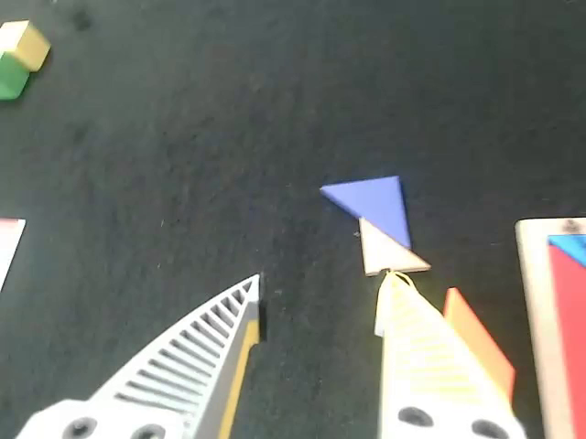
Estimate how far from the lens the yellow-and-white block at (27, 41) is. Measure in mm. About 360 mm.
Estimate depth: pixel (153, 401). Measure in mm. About 79 mm.
Please estimate how far pixel (464, 32) lies from the yellow-and-white block at (27, 41). Measure in mm. About 354 mm.
depth of pixel (192, 248)
Measure in mm. About 277 mm.
I'd like the distance from the camera to pixel (296, 54). Measure in mm. About 315 mm.
What's the camera depth reading for pixel (487, 208) (mm)? About 241 mm.
Estimate the distance from the camera to pixel (221, 210). Measure in mm. About 282 mm.
